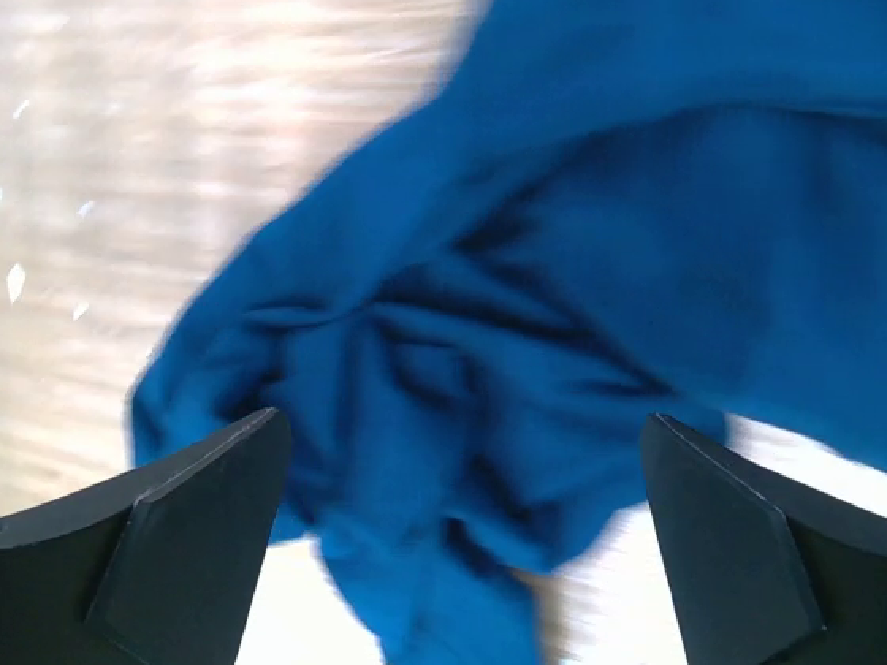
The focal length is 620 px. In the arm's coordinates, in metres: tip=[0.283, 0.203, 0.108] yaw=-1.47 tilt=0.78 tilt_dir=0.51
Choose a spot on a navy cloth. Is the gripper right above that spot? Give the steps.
Navy cloth: at (678, 195)
Going straight down, the gripper lands at: (536, 372)
Gap right in the picture ≈ 0.042 m
Gap up in the picture ≈ 0.059 m
Picture right, in the arm's axes = (cos(yaw), sin(yaw)) = (cos(-1.47), sin(-1.47)) = (0.101, -0.995)
Picture up, in the arm's axes = (-sin(yaw), cos(yaw)) = (0.995, 0.101)
Move = gap right · picture right + gap up · picture up = 0.042 · (0.101, -0.995) + 0.059 · (0.995, 0.101) = (0.063, -0.036) m
Goal = tip + move = (0.283, 0.203) + (0.063, -0.036) = (0.346, 0.167) m
Distance to move = √(0.063² + (-0.036)²) = 0.073 m
Lined up (within 0.02 m)? 0.073 ≥ 0.02, so no
